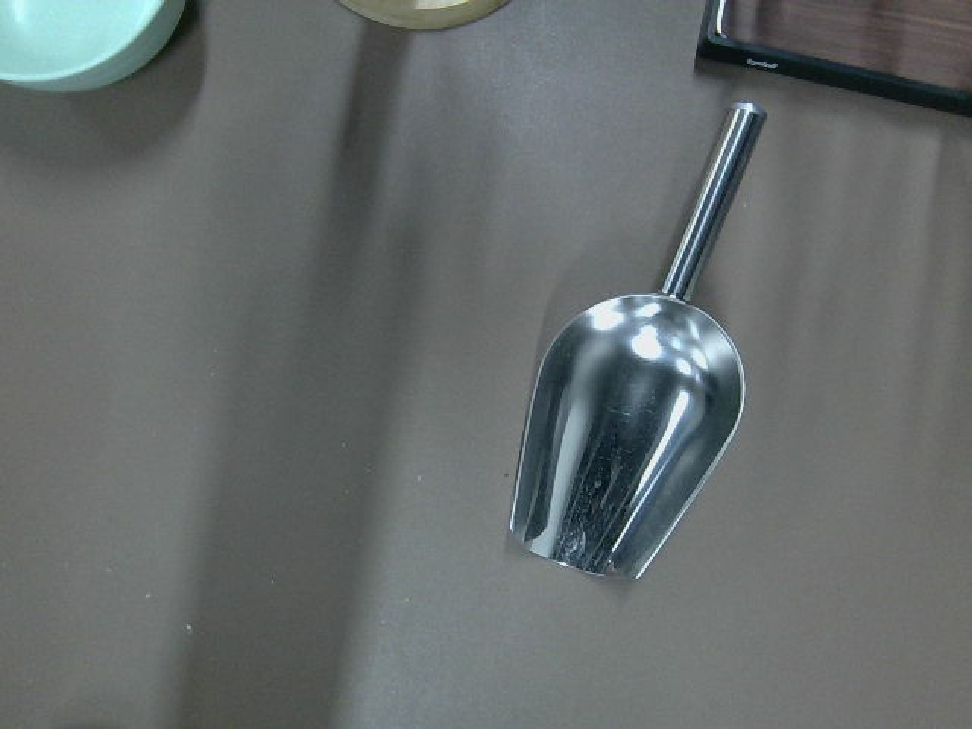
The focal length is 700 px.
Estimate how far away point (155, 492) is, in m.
0.366
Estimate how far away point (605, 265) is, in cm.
37.4
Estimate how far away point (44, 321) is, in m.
0.367
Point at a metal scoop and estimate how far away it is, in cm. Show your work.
Location: (635, 409)
Edge pixels: (602, 302), (743, 389)
Apparent size = sqrt((743 - 602)^2 + (389 - 302)^2) = 166 px
Real size ≈ 7.8 cm
Distance from the camera = focal length * real size / apparent size = 700 * 7.8 / 166 = 32.9 cm
